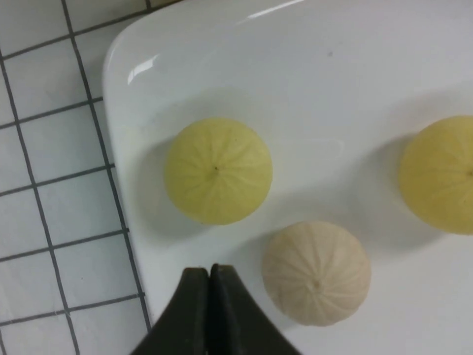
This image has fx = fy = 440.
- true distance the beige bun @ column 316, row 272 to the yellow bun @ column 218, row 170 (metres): 0.063
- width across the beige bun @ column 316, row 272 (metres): 0.050
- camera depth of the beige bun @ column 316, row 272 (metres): 0.200
